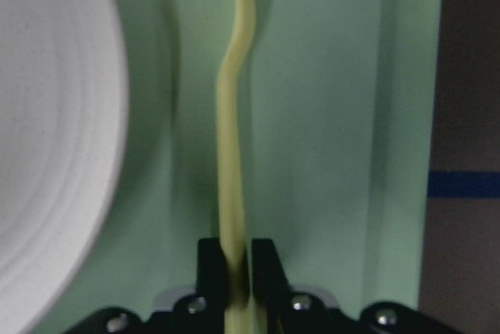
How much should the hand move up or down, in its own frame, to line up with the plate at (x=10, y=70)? 2.8 in up.
